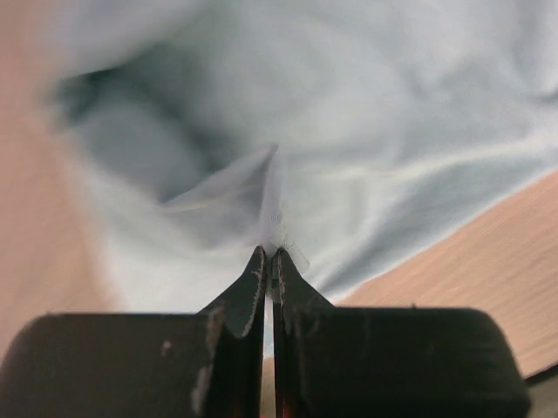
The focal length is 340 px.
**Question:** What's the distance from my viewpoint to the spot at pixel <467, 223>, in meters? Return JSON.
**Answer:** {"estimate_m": 0.246}

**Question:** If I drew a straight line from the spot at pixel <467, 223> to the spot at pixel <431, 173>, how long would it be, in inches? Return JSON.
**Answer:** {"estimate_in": 2.1}

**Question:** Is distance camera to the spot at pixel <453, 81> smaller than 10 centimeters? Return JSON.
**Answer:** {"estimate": false}

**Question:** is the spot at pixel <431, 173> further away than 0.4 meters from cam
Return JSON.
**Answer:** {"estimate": false}

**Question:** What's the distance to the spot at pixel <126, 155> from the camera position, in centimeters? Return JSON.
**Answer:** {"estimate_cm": 21.3}

